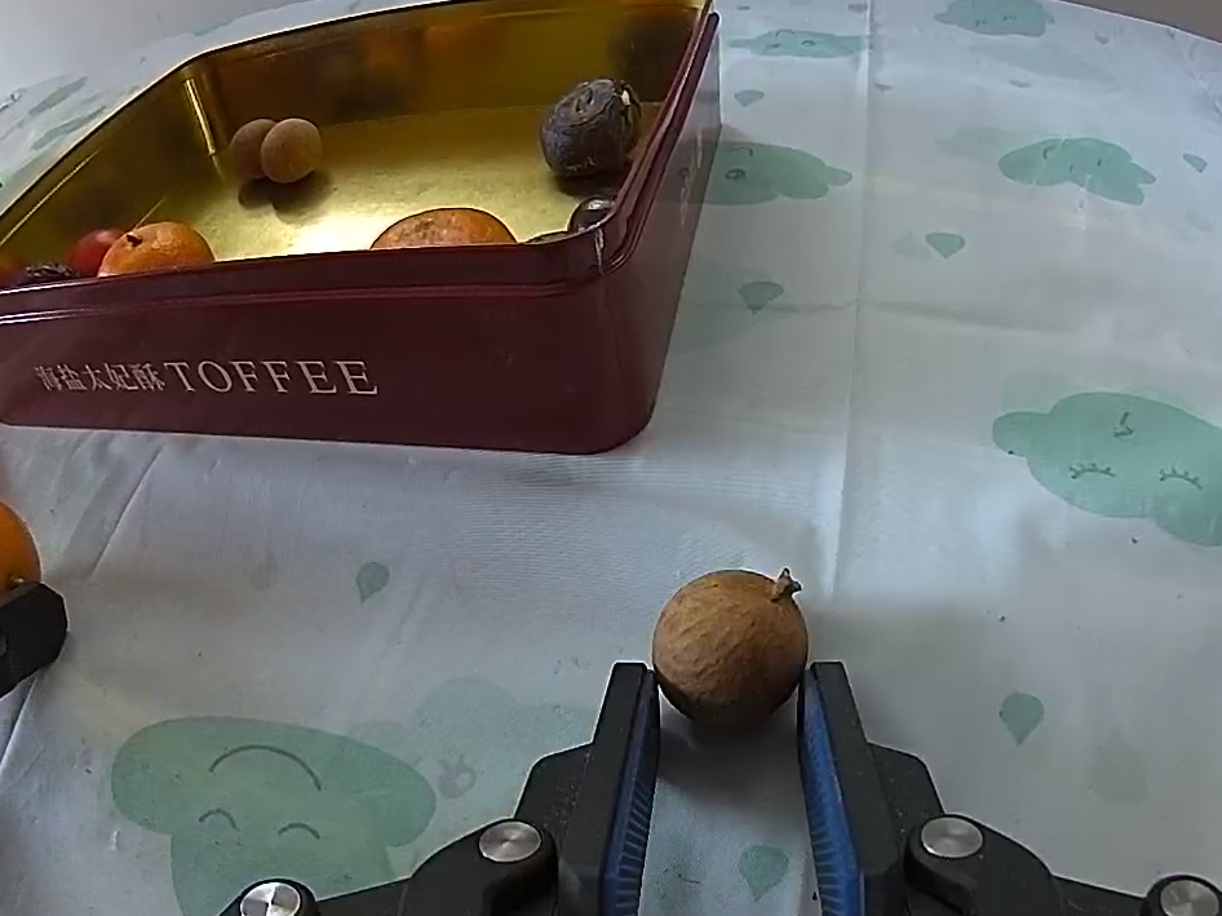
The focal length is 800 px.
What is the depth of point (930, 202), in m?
0.232
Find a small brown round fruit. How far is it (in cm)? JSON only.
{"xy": [733, 633], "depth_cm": 11.5}
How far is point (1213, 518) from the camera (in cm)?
15.2
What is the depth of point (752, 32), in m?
0.338
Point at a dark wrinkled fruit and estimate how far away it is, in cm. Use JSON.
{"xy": [589, 131], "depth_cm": 22.9}
